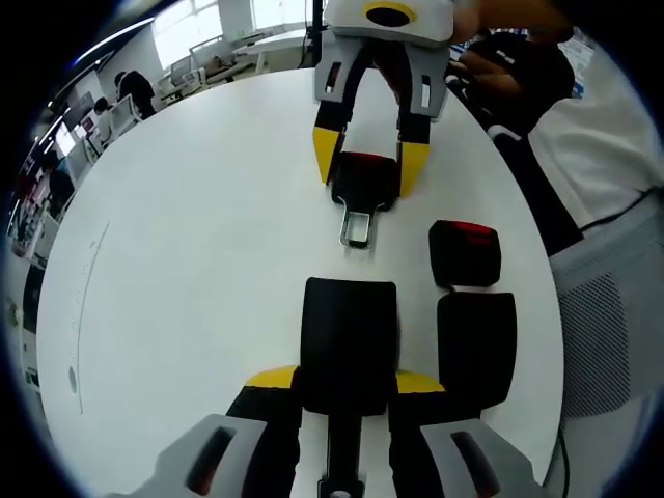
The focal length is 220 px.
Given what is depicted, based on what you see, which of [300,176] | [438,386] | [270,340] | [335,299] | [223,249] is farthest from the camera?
[300,176]

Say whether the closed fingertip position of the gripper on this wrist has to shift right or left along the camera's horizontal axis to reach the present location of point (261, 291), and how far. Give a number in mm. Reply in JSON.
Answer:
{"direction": "left", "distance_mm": 57}

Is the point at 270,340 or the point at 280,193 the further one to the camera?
the point at 280,193

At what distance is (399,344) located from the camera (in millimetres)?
128

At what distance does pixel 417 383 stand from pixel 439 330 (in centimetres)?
4.5

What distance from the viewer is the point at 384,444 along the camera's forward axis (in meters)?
0.102

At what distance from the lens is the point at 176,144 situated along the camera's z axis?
223 millimetres

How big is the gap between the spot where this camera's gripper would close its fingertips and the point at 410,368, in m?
0.041

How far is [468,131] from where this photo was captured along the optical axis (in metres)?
0.238

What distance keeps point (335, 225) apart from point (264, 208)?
2.45 inches

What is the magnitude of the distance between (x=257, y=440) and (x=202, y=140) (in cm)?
32.4

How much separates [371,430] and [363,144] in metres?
0.247

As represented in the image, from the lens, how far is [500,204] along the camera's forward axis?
0.181 meters

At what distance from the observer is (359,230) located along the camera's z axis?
0.152 metres

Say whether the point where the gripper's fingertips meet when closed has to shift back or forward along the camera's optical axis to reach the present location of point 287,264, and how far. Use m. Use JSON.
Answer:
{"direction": "forward", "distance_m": 0.034}

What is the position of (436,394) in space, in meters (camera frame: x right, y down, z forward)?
(0.039, 0.054, 0.072)

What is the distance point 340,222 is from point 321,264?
0.121ft

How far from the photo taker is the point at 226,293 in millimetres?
139

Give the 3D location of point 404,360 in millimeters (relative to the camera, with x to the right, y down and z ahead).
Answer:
(40, 60, 124)

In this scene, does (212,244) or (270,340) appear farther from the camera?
(212,244)

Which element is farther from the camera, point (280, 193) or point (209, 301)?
point (280, 193)

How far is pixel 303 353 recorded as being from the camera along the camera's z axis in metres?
0.095

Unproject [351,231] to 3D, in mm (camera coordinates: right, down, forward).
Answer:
(7, -22, 152)

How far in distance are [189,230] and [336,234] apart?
0.434ft

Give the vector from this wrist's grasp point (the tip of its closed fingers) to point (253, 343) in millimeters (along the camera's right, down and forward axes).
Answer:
(-60, -7, 11)

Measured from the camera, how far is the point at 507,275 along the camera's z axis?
0.490 feet

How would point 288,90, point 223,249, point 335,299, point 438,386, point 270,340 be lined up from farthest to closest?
point 288,90, point 223,249, point 270,340, point 335,299, point 438,386
